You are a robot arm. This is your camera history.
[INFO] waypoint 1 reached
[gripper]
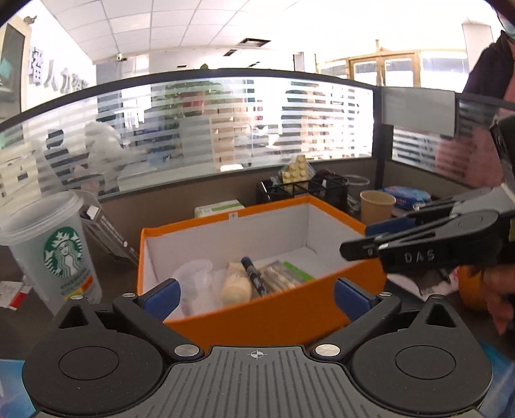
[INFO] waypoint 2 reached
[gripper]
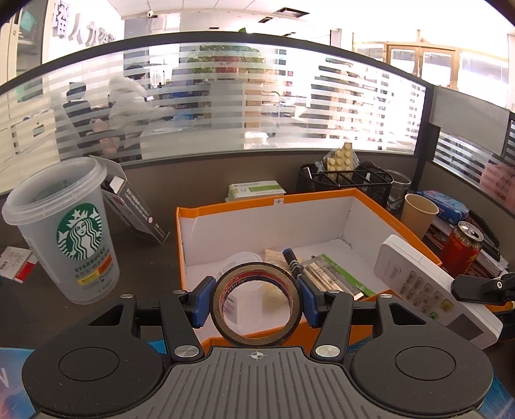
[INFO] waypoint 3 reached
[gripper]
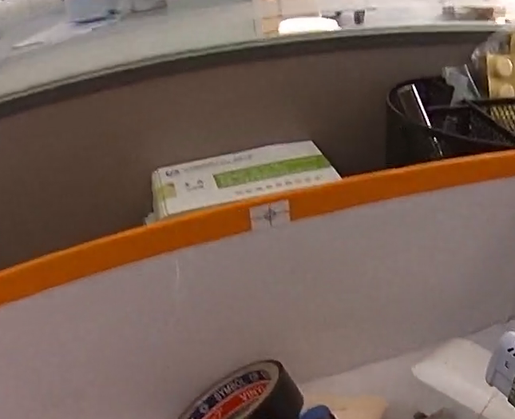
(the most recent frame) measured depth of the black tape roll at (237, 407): 22.3 cm
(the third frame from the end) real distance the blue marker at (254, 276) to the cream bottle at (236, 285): 2.9 cm
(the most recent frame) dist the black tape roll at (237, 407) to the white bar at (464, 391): 8.8 cm
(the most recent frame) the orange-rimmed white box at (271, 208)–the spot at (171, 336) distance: 6.2 cm
